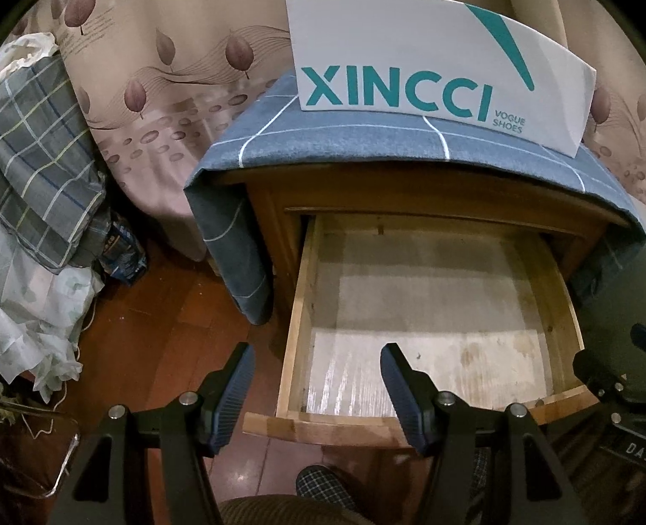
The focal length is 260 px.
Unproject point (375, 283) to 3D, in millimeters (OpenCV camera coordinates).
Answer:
(72, 28, 348)

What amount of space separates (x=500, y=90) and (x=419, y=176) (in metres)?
0.122

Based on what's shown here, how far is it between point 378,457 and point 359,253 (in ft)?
1.305

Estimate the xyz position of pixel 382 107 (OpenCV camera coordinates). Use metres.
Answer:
(0.051, -0.132, 0.190)

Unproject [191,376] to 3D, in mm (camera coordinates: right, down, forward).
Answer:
(-317, 273, 526)

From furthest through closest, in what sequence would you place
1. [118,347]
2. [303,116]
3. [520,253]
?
1. [118,347]
2. [520,253]
3. [303,116]

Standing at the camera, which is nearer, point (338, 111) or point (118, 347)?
point (338, 111)

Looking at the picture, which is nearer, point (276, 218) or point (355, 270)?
point (276, 218)

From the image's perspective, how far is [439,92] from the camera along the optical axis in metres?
0.166

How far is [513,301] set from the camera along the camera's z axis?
30.7cm

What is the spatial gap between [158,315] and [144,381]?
0.671 ft

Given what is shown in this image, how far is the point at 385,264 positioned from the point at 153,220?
2.327ft

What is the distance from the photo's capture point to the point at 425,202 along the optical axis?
217 mm

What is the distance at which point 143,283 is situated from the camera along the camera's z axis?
0.722m

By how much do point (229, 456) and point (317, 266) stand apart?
44.3cm

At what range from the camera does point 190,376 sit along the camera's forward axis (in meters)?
0.527

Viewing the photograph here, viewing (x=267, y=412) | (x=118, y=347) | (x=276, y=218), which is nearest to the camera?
(x=276, y=218)

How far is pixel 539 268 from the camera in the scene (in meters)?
0.296

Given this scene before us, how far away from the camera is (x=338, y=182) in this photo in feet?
0.705

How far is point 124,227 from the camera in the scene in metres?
0.648

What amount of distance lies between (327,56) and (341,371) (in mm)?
313

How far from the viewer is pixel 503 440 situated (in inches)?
2.04

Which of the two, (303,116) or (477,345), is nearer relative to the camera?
(303,116)
